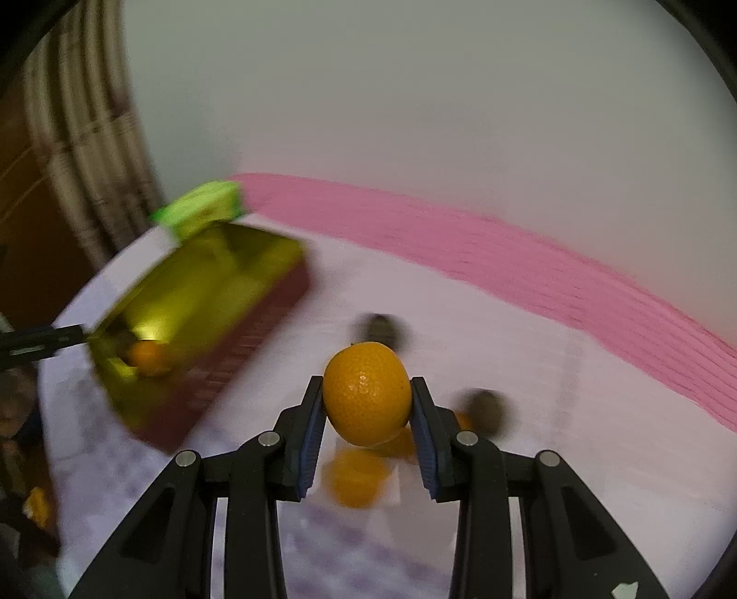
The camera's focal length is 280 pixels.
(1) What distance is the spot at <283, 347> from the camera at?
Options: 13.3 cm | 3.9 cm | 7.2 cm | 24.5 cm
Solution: 24.5 cm
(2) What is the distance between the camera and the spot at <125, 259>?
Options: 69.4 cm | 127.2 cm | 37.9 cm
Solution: 37.9 cm
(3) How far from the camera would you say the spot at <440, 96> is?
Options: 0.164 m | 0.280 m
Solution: 0.280 m
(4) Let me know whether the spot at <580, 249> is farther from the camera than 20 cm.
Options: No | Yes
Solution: Yes
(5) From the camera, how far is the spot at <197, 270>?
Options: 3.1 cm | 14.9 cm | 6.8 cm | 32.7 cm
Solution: 32.7 cm
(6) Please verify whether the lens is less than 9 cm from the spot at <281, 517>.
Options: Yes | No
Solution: No
